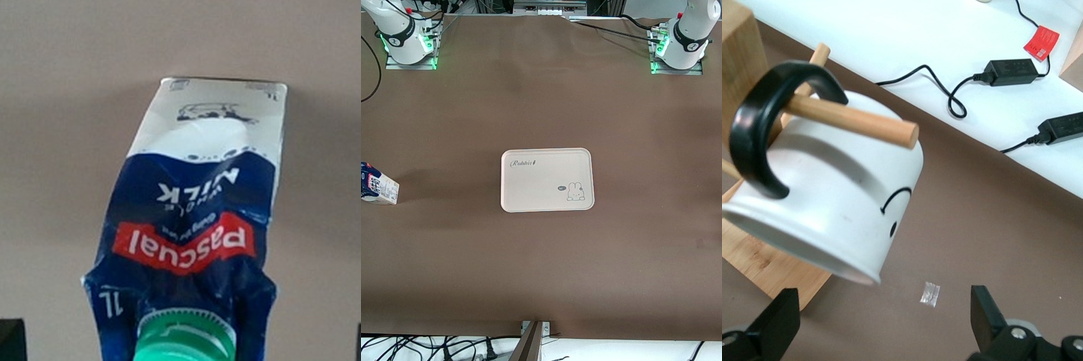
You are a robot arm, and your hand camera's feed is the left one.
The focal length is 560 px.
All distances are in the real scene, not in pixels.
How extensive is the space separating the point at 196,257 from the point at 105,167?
0.187 m

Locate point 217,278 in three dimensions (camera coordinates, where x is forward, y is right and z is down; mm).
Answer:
(175, 11, 30)

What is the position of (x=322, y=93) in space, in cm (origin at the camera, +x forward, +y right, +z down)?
(31.7, 8.3, -5.1)

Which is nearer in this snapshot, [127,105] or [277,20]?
[277,20]

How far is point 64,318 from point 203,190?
258 mm

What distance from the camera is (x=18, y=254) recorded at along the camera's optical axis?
0.413 meters

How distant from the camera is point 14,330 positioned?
0.151m

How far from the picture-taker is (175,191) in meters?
0.222

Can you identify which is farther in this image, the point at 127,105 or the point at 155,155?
the point at 127,105

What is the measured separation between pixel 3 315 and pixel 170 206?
0.917ft

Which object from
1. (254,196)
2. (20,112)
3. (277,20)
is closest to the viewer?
(254,196)

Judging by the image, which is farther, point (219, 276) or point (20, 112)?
point (20, 112)

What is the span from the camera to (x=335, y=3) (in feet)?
0.954

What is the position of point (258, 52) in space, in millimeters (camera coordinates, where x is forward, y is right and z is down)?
(312, 45, -73)

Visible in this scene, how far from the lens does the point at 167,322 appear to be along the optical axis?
0.169m

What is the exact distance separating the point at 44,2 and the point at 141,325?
0.701 feet

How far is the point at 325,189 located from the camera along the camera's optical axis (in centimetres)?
34.8

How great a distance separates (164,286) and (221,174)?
0.055 m

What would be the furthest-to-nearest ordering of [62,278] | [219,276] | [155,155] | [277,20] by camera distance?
[62,278] > [277,20] > [155,155] > [219,276]

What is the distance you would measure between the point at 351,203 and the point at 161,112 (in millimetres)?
148

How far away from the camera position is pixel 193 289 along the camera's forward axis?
179mm

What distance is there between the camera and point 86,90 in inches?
13.41

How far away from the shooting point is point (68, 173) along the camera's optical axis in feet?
1.222
